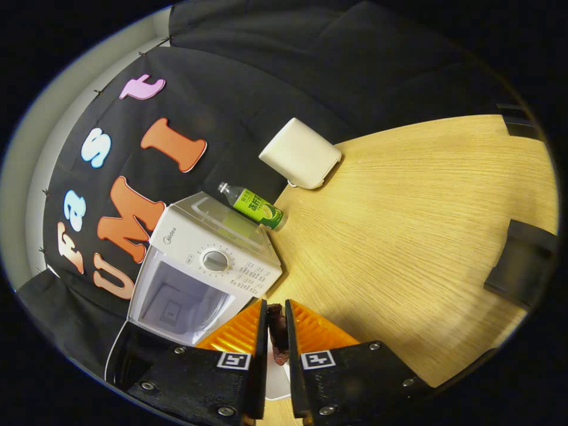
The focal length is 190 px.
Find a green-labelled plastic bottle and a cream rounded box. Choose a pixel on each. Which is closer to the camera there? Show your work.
Green-labelled plastic bottle: pixel (255, 207), depth ~ 44.2 cm
Cream rounded box: pixel (300, 152), depth ~ 34.9 cm
Comparison: 34.9 < 44.2
Closer to the camera: cream rounded box
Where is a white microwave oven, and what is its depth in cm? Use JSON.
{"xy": [206, 267], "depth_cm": 26.8}
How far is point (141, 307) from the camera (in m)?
0.298
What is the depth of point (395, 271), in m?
0.143
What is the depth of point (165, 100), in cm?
56.1
